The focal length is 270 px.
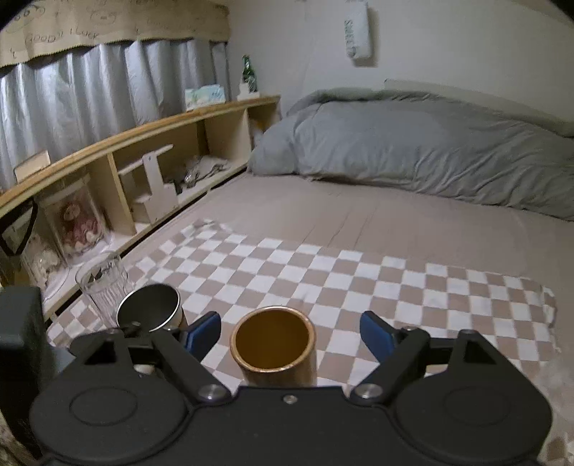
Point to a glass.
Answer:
(102,283)

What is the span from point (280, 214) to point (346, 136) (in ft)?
1.414

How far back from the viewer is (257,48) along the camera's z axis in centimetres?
115.6

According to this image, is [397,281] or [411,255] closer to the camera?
[397,281]

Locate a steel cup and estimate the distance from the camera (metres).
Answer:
(151,308), 0.299 metres

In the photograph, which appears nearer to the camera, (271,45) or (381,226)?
(381,226)

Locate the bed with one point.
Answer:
(413, 219)

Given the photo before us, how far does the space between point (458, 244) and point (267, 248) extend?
0.497 metres

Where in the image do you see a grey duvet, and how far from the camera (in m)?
(431,143), 0.845 m

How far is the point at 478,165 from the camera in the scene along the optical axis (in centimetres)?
78.4

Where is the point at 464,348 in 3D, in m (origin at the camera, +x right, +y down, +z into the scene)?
(0.056, 0.033, 0.071)

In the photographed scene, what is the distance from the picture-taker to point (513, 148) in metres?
0.749

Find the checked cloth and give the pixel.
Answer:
[359, 276]

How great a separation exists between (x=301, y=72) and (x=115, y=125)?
0.932m

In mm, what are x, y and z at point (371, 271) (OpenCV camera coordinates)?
(133, 39, 440)

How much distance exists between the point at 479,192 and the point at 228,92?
1.392 m

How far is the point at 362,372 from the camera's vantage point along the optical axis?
289mm

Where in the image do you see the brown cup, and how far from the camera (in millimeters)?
(274, 344), 242 millimeters

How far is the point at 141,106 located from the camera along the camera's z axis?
861 mm

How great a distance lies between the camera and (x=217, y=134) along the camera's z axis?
3.842 feet

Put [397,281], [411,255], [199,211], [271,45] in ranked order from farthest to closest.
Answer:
1. [271,45]
2. [199,211]
3. [411,255]
4. [397,281]

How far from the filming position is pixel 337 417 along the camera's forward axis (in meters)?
0.048

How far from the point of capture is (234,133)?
1.139 meters
